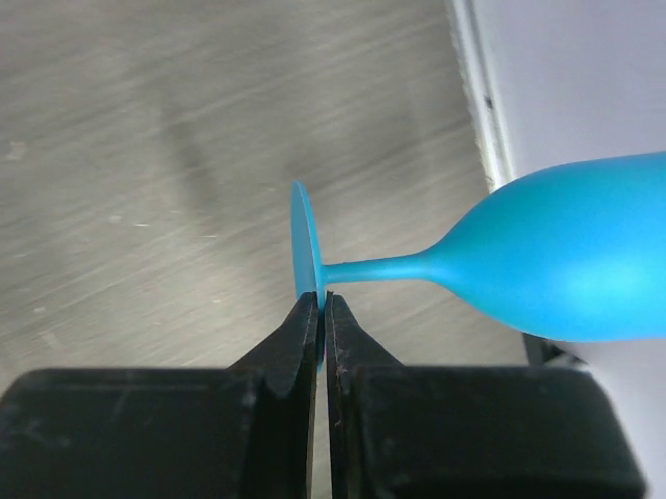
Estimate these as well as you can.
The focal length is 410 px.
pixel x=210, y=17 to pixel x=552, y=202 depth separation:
16.6 centimeters
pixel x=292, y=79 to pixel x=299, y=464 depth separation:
23.8 centimeters
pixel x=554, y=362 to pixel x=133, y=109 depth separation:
17.4 centimeters
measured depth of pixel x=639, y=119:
28.5 centimeters
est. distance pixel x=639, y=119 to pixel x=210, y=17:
30.8 centimeters
